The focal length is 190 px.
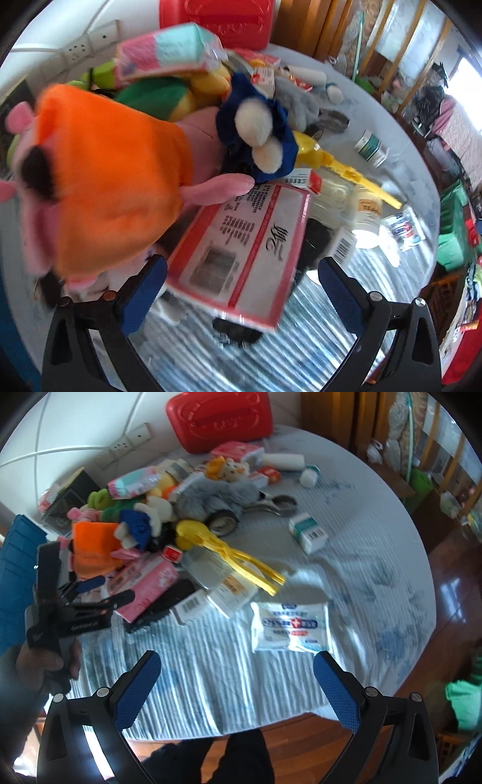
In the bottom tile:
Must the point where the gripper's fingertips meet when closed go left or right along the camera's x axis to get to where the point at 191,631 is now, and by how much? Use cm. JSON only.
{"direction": "left", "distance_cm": 7.4}

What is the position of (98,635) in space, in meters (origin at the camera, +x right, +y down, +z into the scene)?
(-0.302, 0.086, 0.309)

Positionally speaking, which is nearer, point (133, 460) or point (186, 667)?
point (186, 667)

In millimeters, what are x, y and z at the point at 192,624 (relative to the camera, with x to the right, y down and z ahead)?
(-70, 45, 280)

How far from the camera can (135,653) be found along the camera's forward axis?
28.2 centimetres

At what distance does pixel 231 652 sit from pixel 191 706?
11.3cm

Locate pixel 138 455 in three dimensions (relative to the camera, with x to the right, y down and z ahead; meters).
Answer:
(-0.387, -0.548, 0.487)

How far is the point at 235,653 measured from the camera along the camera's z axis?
0.249 meters

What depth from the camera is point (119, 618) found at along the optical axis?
0.311 metres

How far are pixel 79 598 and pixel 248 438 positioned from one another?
0.665 meters

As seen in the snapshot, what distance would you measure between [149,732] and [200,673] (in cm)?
17.9

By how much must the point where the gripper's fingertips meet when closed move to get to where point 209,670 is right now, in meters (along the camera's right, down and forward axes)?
(-0.043, 0.073, 0.123)

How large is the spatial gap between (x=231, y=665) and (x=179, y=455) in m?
0.668

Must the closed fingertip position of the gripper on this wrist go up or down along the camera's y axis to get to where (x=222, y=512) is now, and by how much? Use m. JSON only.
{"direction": "up", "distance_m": 0.164}

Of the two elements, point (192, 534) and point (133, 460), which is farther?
point (133, 460)

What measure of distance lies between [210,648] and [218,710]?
0.097 m

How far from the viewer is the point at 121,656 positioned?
28.3 centimetres

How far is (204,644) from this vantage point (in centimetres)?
26.8

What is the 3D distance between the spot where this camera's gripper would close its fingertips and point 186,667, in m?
0.173

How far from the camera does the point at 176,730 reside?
24.4 cm

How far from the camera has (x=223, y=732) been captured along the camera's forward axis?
21.2cm

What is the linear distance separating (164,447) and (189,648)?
72.7 cm

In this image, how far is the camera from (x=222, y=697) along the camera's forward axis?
23.5 cm

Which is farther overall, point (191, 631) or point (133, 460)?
point (133, 460)

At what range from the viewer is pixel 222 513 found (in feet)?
0.868
